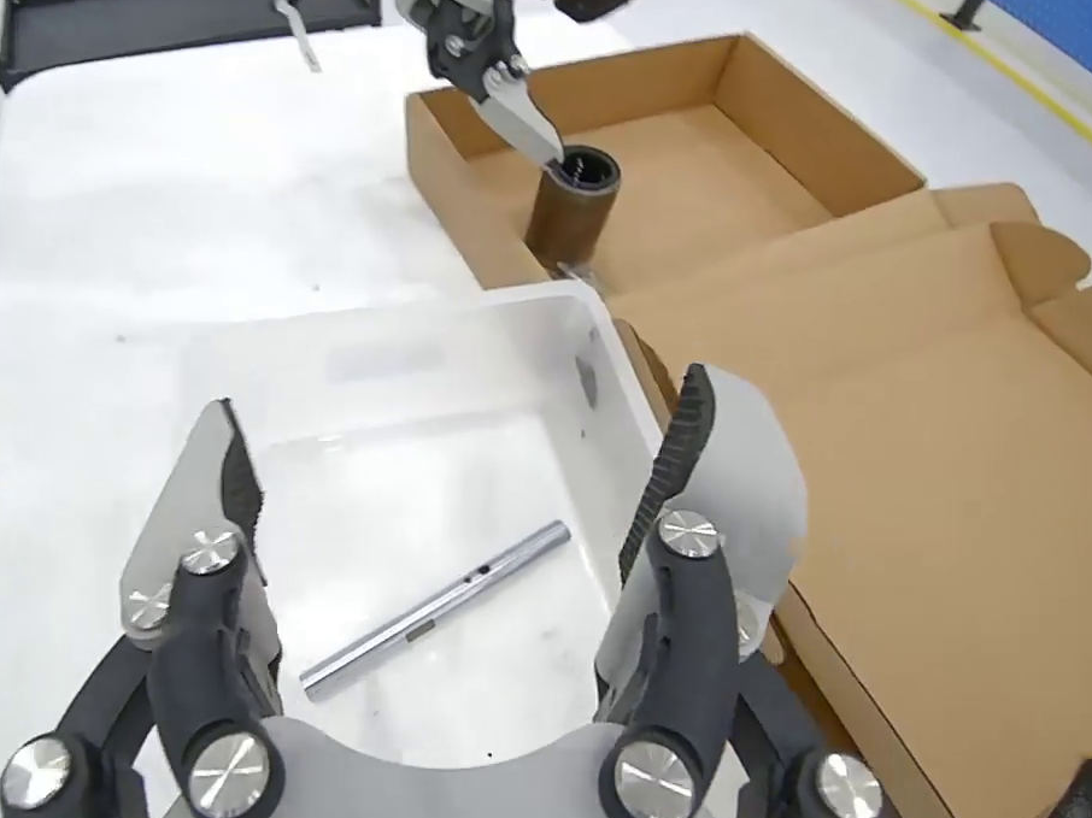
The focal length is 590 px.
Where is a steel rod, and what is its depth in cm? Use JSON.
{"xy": [432, 608], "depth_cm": 29.2}
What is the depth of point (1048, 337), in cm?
35.0
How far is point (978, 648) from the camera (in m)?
0.244
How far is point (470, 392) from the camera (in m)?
0.354
